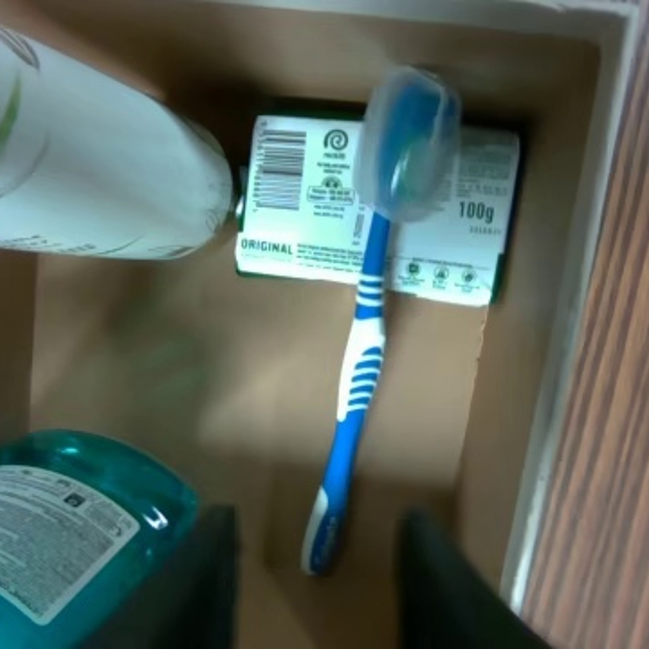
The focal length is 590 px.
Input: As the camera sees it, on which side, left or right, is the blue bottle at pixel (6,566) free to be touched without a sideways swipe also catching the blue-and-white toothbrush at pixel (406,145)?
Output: left
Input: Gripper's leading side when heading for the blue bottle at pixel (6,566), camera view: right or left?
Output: left
